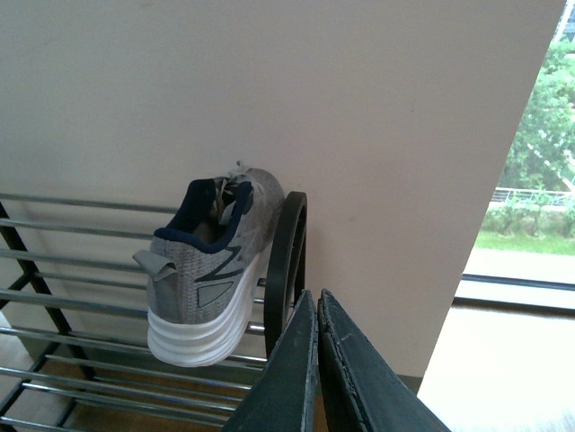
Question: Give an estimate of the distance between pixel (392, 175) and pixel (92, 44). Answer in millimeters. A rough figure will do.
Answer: about 388 mm

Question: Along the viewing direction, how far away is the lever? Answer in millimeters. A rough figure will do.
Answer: I can't see the lever here.

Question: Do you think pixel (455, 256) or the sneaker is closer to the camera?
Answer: the sneaker

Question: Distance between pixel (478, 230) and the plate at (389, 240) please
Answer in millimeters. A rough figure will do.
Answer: I can't tell, because I don't see any plate.

